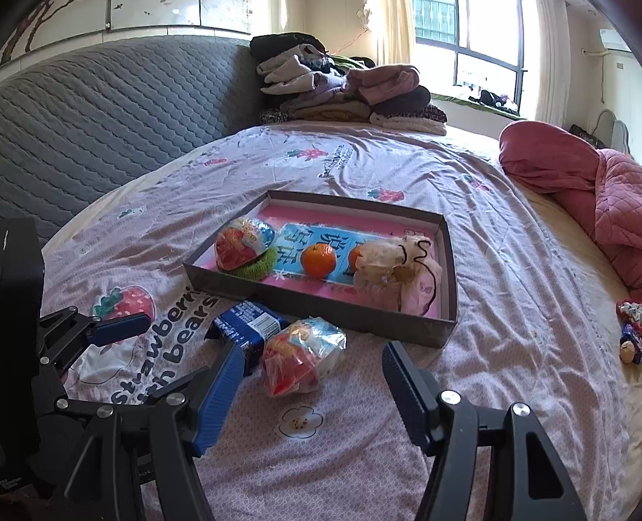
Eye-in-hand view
Query: Relative to the camera, is the spot at column 482, row 374 nearer than the spot at column 413, row 385?
[1] Yes
[2] No
Result: 2
Query: The spot at column 493, row 119 and the spot at column 249, row 360: which one is nearer to the camera?
[1] the spot at column 249, row 360
[2] the spot at column 493, row 119
Result: 1
Query: Quick one: depth of the spot at column 137, row 149?
[1] 67.0 cm
[2] 31.2 cm
[3] 14.5 cm
[4] 144.0 cm
Result: 1
Query: Quick one: depth of the spot at column 535, row 249?
[1] 10.0 cm
[2] 35.2 cm
[3] 18.8 cm
[4] 5.3 cm
Result: 2
